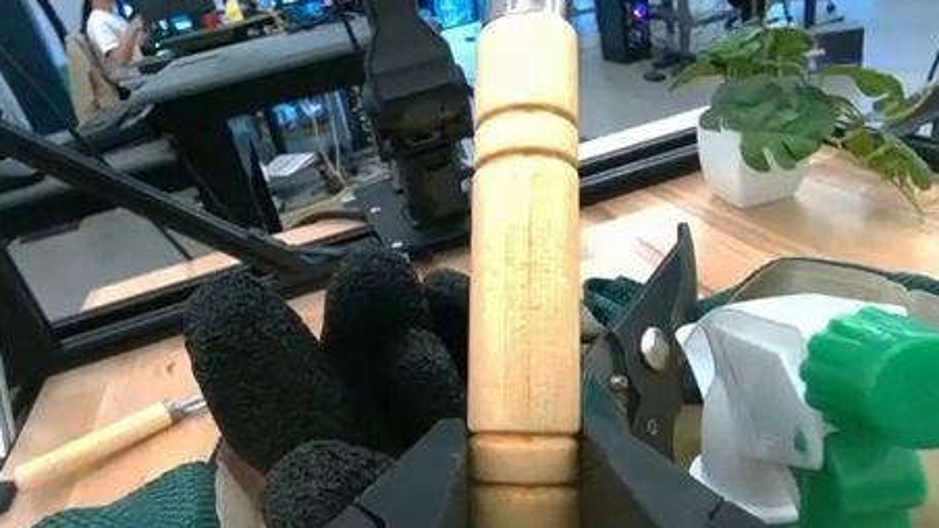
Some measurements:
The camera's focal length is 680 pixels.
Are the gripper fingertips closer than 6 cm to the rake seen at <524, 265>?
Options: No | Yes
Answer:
Yes
